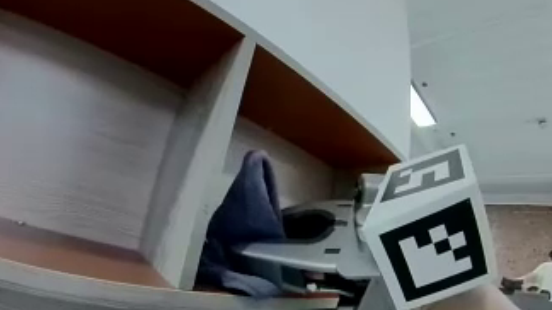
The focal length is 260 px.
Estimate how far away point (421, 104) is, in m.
2.289
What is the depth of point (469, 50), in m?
1.601
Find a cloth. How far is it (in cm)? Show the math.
Pixel: (247, 217)
Edge pixels: (238, 294), (247, 151)
Span in pixels = √((247 - 238)² + (294 - 151)²) = 143 px
Real span ≈ 11.2 cm
Distance from the camera = focal length × real span / span in pixels = 260 × 11.2 / 143 = 20.4 cm
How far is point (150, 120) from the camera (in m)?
0.279
